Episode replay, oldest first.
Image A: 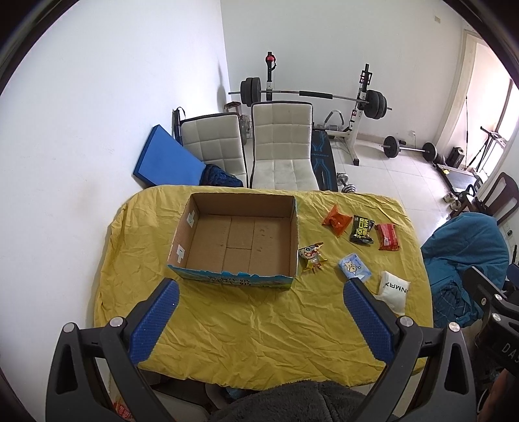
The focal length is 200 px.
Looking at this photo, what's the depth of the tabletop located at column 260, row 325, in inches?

approx. 17.7 inches

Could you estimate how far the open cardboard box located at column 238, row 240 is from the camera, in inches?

approx. 22.5 inches

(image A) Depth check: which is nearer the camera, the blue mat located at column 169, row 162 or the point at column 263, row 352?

the point at column 263, row 352

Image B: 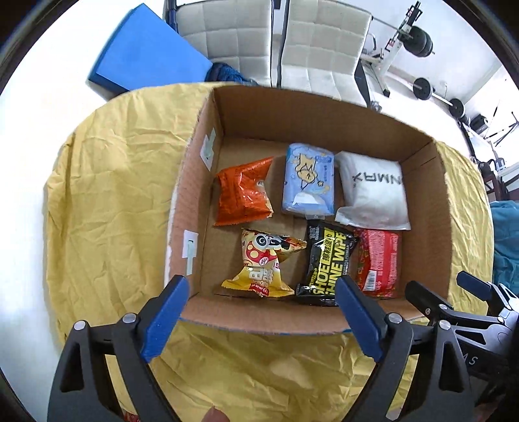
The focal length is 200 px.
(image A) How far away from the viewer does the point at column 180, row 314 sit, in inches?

approx. 17.8 inches

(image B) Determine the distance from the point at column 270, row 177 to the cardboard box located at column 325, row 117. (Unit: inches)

approx. 4.4 inches

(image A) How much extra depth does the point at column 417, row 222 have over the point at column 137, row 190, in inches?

approx. 26.9 inches

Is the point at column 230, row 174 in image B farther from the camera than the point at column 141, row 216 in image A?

no

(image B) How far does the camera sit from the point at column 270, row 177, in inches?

approx. 10.9 inches

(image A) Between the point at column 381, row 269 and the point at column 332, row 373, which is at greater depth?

the point at column 381, row 269

